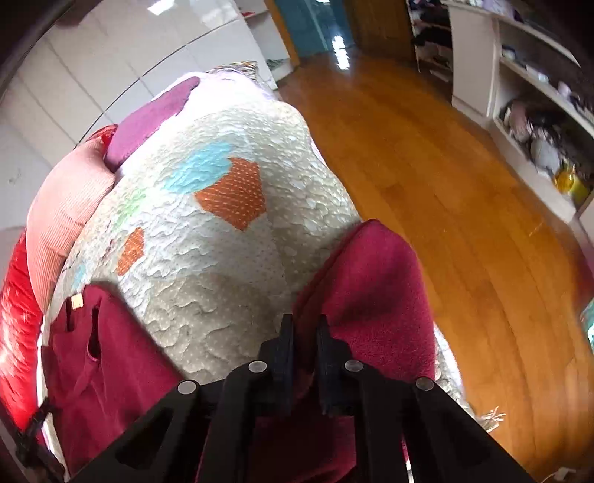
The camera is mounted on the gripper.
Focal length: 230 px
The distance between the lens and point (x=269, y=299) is 5.9 inches.
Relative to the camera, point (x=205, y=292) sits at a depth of 6.2 inches.
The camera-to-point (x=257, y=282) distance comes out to 6.1 inches.
